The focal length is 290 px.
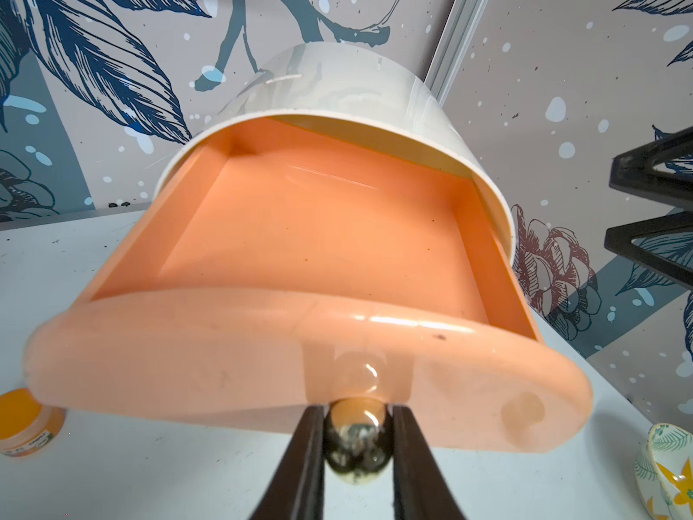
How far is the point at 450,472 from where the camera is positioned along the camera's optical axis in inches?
11.16

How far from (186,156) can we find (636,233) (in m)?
0.29

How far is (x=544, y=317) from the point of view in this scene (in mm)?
535

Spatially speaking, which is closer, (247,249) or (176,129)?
(247,249)

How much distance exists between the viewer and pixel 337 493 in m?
0.25

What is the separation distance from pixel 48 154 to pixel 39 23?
5.04 inches

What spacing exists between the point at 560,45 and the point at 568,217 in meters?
0.24

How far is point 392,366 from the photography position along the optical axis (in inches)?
3.11

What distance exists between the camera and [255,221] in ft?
0.56

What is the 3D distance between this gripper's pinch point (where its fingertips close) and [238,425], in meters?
0.04

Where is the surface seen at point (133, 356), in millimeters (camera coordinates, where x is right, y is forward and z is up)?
(-53, 76, -22)

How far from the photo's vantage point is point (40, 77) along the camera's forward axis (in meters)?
0.32

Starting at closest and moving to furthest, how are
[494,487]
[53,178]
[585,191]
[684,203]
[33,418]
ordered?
[684,203] < [33,418] < [494,487] < [53,178] < [585,191]

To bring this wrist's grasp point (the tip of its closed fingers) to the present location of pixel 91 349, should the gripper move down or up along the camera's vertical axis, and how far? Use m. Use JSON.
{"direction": "up", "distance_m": 0.028}

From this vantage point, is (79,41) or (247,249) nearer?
(247,249)

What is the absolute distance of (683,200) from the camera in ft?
0.38

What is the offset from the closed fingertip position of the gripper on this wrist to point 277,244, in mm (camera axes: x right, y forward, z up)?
(-43, 66, 57)

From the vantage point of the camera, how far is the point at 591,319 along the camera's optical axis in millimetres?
473

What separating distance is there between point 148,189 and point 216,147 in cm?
33.7

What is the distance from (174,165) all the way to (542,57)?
54.8 centimetres

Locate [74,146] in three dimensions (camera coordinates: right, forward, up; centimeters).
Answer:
(-32.6, 36.6, 12.8)

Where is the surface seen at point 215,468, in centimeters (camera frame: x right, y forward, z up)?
(-10.4, 24.4, -15.7)

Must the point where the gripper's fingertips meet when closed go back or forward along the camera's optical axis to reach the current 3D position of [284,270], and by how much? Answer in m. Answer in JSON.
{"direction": "forward", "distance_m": 0.057}

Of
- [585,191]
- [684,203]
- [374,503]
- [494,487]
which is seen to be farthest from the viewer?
[585,191]

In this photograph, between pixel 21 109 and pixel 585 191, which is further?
pixel 585 191

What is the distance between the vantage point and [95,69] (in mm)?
336

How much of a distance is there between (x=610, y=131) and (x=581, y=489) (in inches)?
16.93
